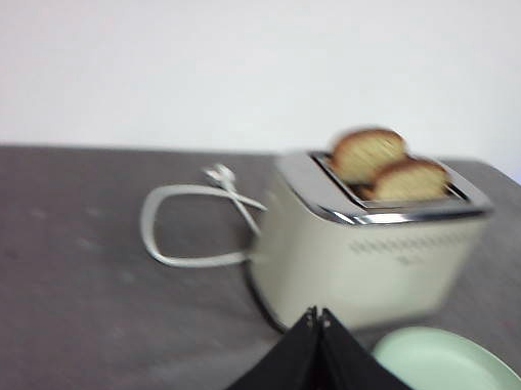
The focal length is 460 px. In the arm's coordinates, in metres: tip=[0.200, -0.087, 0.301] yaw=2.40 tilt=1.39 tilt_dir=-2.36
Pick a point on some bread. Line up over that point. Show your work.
Bread: pixel (363, 152)
Going straight down, the gripper lands: below the picture
Gap right in the picture ≈ 0.074 m
Gap up in the picture ≈ 0.391 m
Picture right, in the arm's axes = (cos(yaw), sin(yaw)) = (cos(2.40), sin(2.40)) = (-0.737, 0.675)
Picture up, in the arm's axes = (-sin(yaw), cos(yaw)) = (-0.675, -0.737)
Move = gap right × picture right + gap up × picture up = 0.074 × (-0.737, 0.675) + 0.391 × (-0.675, -0.737) = (-0.318, -0.238) m
Target = tip + move = (0.200, -0.087) + (-0.318, -0.238) = (-0.118, -0.325) m
Distance to move = √((-0.318)² + (-0.238)²) = 0.397 m
Lined up to begin with (within 0.02 m)? 0.397 ≥ 0.02, so no
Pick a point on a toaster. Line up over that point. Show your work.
Toaster: pixel (379, 262)
Going straight down, the gripper lands: below the picture
Gap right in the picture ≈ 0.105 m
Gap up in the picture ≈ 0.290 m
Picture right, in the arm's axes = (cos(yaw), sin(yaw)) = (cos(2.40), sin(2.40)) = (-0.737, 0.675)
Picture up, in the arm's axes = (-sin(yaw), cos(yaw)) = (-0.675, -0.737)
Move = gap right × picture right + gap up × picture up = 0.105 × (-0.737, 0.675) + 0.290 × (-0.675, -0.737) = (-0.273, -0.143) m
Target = tip + move = (0.200, -0.087) + (-0.273, -0.143) = (-0.073, -0.230) m
Distance to move = √((-0.273)² + (-0.143)²) = 0.308 m
Lined up to begin with (within 0.02 m)? 0.308 ≥ 0.02, so no
